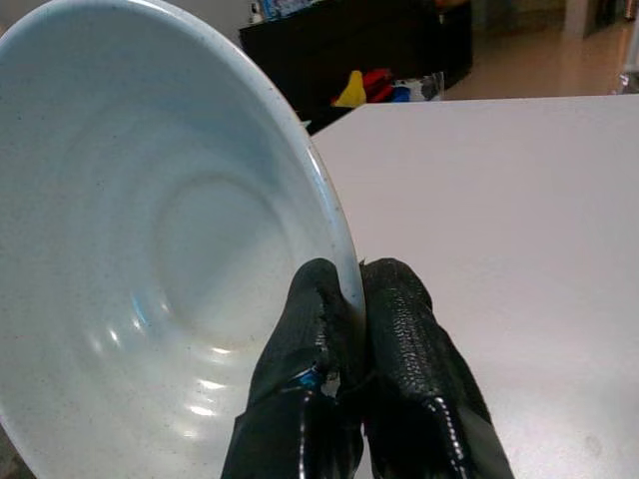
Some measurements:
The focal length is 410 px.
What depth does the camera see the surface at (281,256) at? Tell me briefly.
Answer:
Somewhere near 12.6 cm.
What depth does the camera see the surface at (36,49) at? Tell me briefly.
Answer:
Somewhere near 10.4 cm.
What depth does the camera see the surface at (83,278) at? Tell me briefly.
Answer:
Somewhere near 15.4 cm.
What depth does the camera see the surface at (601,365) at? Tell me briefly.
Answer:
Somewhere near 24.5 cm.
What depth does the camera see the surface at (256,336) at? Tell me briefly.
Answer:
Somewhere near 14.1 cm.
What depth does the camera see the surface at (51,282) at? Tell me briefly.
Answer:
Somewhere near 15.0 cm.
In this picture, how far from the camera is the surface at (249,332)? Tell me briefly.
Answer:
14.3 cm, roughly.
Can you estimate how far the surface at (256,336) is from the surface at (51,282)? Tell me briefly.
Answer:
Just about 8.0 cm.
